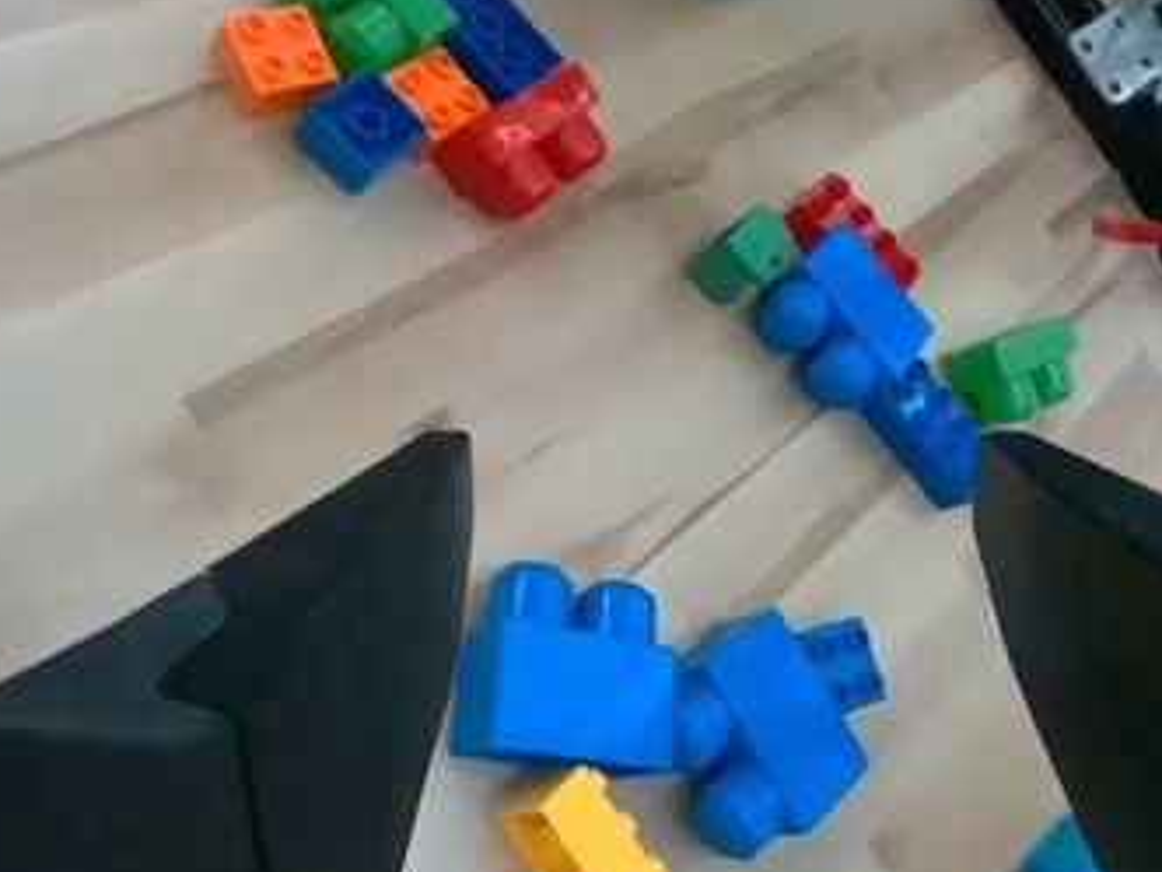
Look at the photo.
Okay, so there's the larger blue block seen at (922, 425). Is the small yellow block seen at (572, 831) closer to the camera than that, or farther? closer
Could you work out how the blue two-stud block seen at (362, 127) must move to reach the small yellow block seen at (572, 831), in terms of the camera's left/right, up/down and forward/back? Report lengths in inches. right by 3.1 in / down by 8.5 in / back by 2.9 in
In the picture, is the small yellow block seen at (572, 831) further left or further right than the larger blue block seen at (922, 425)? left
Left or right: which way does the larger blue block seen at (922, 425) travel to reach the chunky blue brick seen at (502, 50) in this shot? left
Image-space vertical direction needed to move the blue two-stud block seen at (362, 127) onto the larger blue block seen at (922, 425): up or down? down
